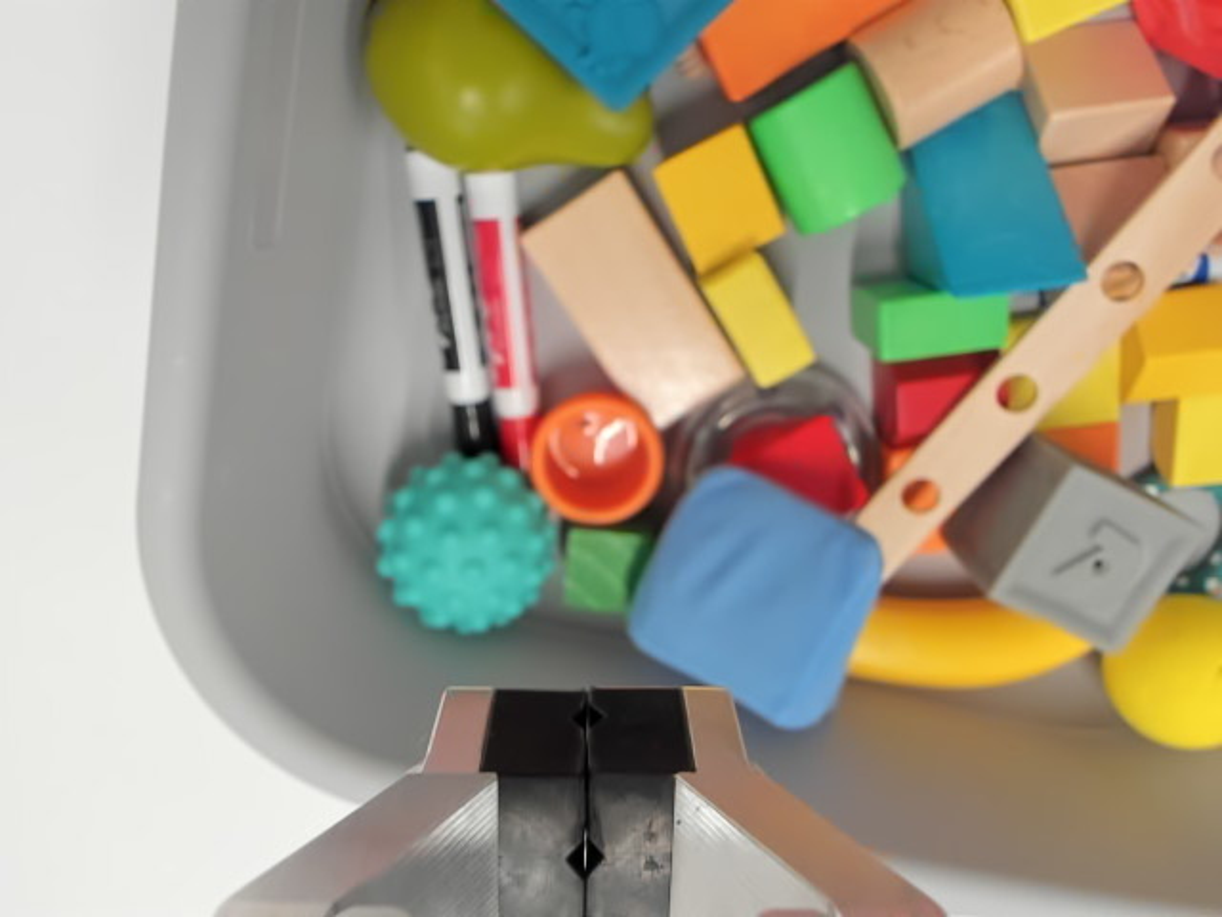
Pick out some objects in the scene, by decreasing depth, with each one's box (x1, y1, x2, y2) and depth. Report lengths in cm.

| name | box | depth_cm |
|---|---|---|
| orange cup | [531, 394, 664, 525] | 39.6 |
| green block | [563, 527, 653, 613] | 37.1 |
| yellow block | [1006, 317, 1121, 430] | 37.1 |
| red marker | [466, 172, 540, 470] | 35.4 |
| yellow block | [1121, 285, 1222, 403] | 35.2 |
| black marker | [407, 151, 498, 455] | 35.1 |
| teal spiky ball | [378, 453, 558, 634] | 34.4 |
| green block | [852, 281, 1010, 363] | 34.2 |
| yellow block | [701, 252, 815, 388] | 33.9 |
| yellow block | [653, 124, 785, 275] | 33.8 |
| blue block | [903, 94, 1086, 296] | 33.6 |
| blue block | [630, 468, 882, 730] | 33.6 |
| gray cube | [945, 437, 1209, 650] | 33.5 |
| gray plastic bin | [139, 0, 1222, 915] | 33.4 |
| green block | [748, 63, 905, 233] | 33.0 |
| wooden strip with holes | [857, 118, 1222, 581] | 32.3 |
| green pear | [365, 0, 653, 172] | 30.0 |
| blue block | [498, 0, 729, 111] | 29.5 |

